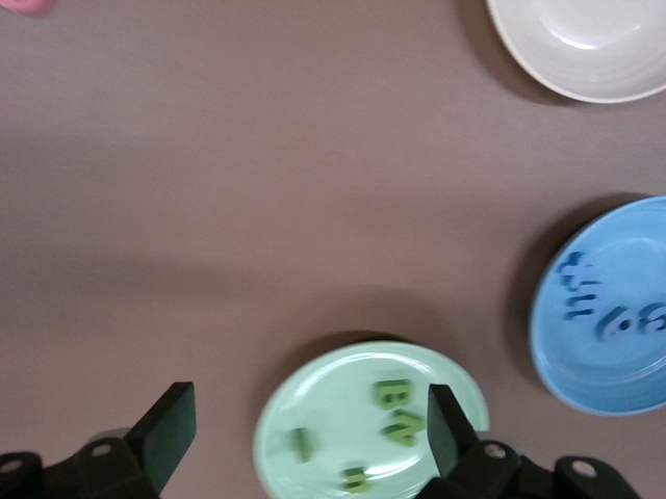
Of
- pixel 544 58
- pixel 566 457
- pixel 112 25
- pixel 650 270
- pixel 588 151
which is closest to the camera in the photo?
pixel 566 457

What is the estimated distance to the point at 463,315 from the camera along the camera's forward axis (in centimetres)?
34.8

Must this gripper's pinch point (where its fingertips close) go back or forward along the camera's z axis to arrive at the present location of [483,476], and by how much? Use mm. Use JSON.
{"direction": "back", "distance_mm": 70}

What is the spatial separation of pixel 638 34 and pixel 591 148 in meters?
0.08

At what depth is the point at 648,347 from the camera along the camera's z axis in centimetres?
36.8

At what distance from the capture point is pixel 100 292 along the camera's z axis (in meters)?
0.31

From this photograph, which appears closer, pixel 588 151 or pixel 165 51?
pixel 165 51

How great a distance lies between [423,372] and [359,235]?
137mm

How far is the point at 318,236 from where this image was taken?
1.037ft

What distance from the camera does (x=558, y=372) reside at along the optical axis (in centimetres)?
35.4

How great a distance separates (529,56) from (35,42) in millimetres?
332

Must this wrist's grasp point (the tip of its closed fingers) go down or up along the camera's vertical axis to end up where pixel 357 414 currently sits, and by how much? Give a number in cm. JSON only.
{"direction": "down", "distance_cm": 8.2}

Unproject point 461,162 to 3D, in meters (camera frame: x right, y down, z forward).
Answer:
(0.097, -0.071, 0.311)

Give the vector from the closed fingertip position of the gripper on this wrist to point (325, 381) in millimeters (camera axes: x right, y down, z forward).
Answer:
(1, 47, 182)

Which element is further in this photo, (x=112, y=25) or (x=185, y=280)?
(x=185, y=280)

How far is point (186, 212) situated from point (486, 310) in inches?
10.20

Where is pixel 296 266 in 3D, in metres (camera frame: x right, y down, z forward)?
(-0.032, 0.010, 0.321)

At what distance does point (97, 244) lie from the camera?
30.1cm

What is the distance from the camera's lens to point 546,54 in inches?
11.28

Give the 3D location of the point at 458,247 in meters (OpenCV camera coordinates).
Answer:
(0.100, -0.005, 0.330)

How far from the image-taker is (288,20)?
272 mm

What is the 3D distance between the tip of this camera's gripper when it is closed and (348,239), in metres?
0.17

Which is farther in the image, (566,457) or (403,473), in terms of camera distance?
(403,473)

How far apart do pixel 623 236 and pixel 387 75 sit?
237 mm

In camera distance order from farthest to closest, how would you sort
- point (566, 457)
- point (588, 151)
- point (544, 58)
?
point (588, 151), point (544, 58), point (566, 457)

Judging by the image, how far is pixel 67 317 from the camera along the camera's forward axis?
1.033ft

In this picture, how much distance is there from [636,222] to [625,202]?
0.02m
